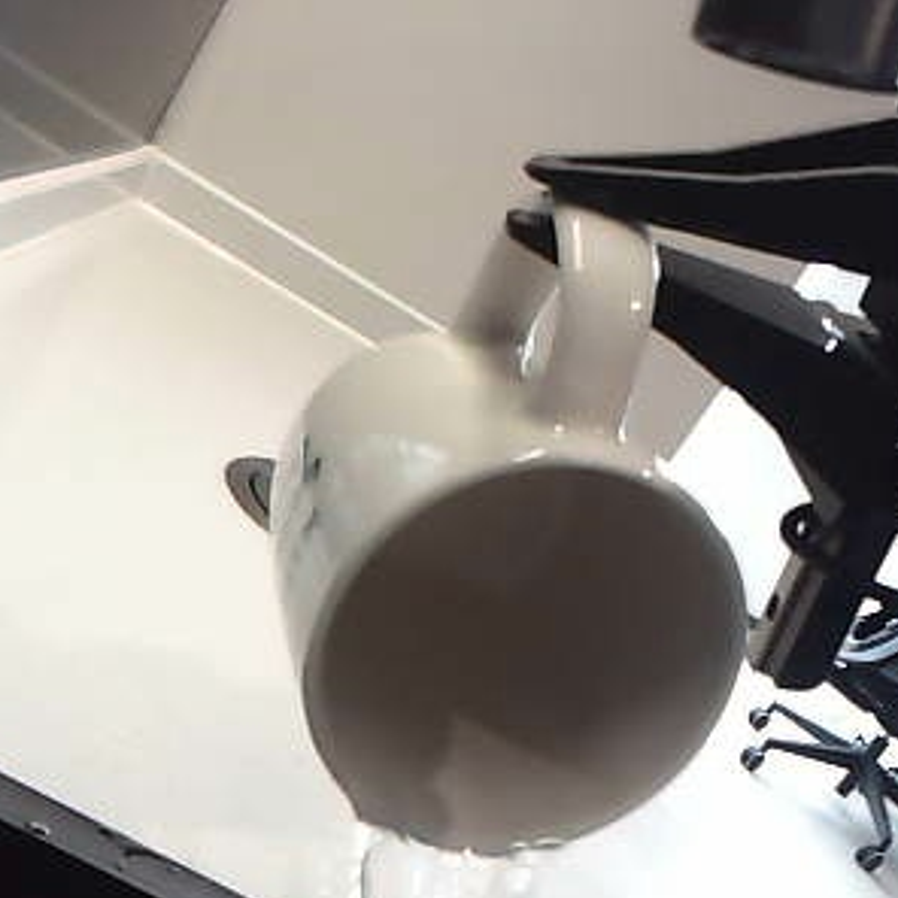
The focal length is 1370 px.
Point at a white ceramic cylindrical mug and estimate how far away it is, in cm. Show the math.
Pixel: (514, 614)
Edge pixels: (441, 336), (572, 834)
Apparent span = sqrt((572 - 441)^2 + (834 - 336)^2) = 515 px
Physical span ≈ 11.2 cm
Depth = focal length * physical span / apparent span = 1370 * 11.2 / 515 = 29.8 cm
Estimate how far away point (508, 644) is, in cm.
28.8
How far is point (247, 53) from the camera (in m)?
1.302
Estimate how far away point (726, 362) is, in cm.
28.1
